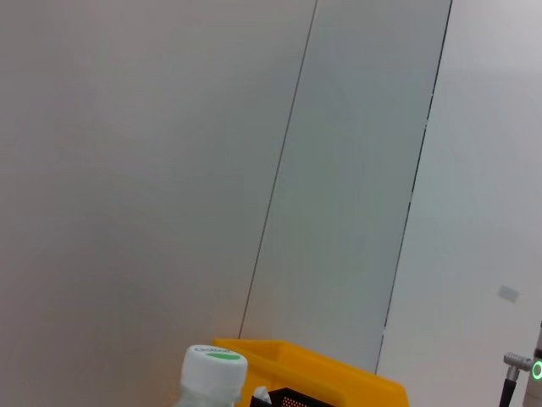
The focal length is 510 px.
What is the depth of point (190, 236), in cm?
59.2
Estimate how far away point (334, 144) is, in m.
0.788
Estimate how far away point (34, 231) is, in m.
0.456
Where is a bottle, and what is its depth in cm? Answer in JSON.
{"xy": [213, 375], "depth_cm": 24.5}
